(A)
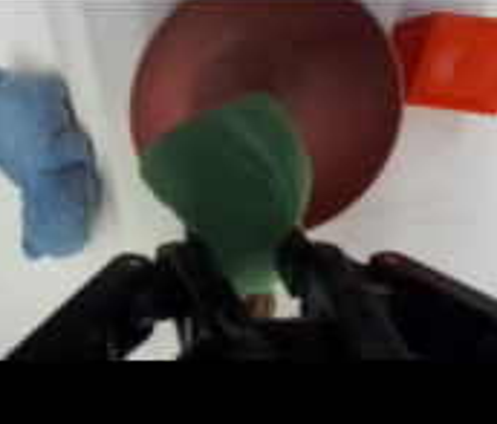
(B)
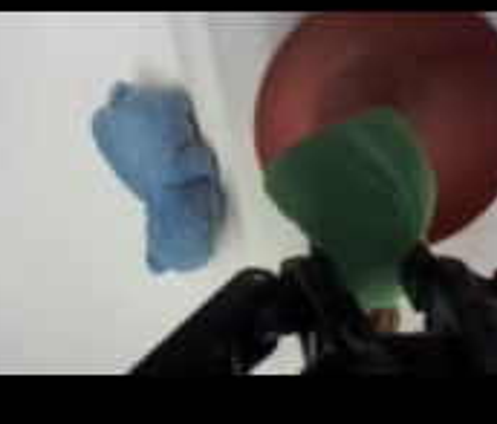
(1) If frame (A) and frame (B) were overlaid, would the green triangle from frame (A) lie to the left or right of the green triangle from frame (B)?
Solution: Left.
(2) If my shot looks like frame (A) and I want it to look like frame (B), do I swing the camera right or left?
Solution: Left.
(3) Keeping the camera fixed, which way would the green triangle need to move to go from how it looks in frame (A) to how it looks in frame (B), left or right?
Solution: Right.
